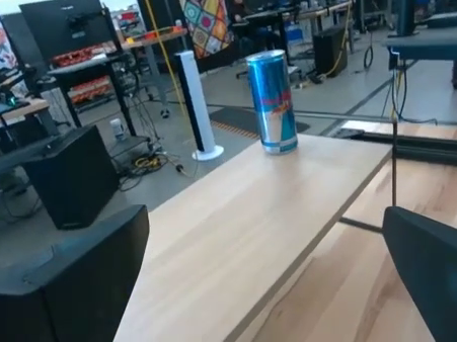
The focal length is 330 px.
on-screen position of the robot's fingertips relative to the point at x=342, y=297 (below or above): above
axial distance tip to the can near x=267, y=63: 0.34m
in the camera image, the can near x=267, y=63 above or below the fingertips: above
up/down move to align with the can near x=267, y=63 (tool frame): up: 0.03m
